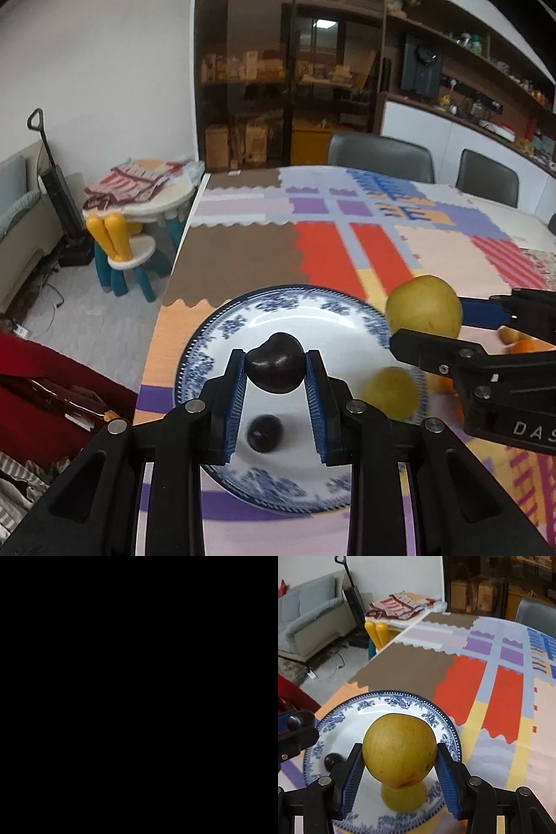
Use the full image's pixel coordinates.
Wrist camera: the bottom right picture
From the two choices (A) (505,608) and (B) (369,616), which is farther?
(B) (369,616)

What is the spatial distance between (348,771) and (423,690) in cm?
23.8

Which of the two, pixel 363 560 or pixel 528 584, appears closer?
pixel 528 584

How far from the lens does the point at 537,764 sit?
195 millimetres

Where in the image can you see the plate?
(442,720)

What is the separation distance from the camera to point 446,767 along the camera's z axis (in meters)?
0.090

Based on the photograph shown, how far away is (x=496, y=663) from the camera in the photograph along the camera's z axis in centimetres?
35.7

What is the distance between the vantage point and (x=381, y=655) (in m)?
0.398

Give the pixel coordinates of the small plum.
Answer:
(333,760)

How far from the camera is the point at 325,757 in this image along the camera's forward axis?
0.216 m

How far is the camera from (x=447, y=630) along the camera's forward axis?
47.6 centimetres

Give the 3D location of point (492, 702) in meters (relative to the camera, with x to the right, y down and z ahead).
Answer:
(0.129, 0.011, 0.283)

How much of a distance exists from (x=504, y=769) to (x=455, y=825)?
0.313 ft

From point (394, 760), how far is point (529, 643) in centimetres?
50.9

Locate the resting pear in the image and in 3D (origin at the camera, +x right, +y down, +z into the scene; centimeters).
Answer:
(402,799), at (-1.2, 10.0, 14.9)

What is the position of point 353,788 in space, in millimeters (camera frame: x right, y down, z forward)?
(-33, 50, 80)

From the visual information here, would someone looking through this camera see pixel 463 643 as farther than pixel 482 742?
Yes

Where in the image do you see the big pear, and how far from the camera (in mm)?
(399,750), 96 mm

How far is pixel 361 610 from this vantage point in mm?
1664

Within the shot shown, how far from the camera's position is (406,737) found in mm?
99

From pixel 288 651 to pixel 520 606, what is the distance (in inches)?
78.10
